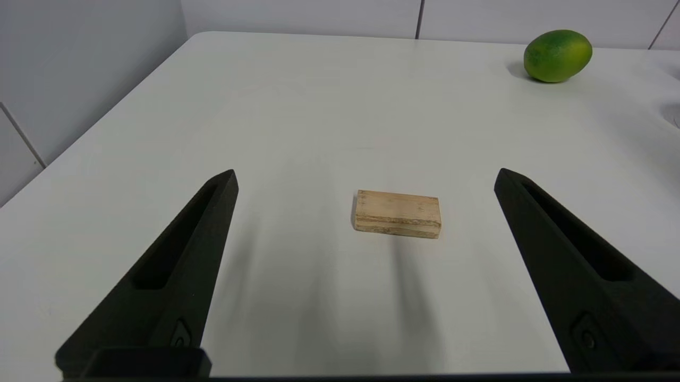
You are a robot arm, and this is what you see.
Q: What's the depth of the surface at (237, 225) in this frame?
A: Depth: 0.248 m.
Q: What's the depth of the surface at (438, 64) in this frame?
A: Depth: 0.503 m.
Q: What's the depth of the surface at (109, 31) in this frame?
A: Depth: 0.379 m.
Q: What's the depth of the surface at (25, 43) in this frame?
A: Depth: 0.273 m.
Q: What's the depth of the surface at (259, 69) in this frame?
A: Depth: 0.467 m.
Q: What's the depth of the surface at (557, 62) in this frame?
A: Depth: 0.434 m.
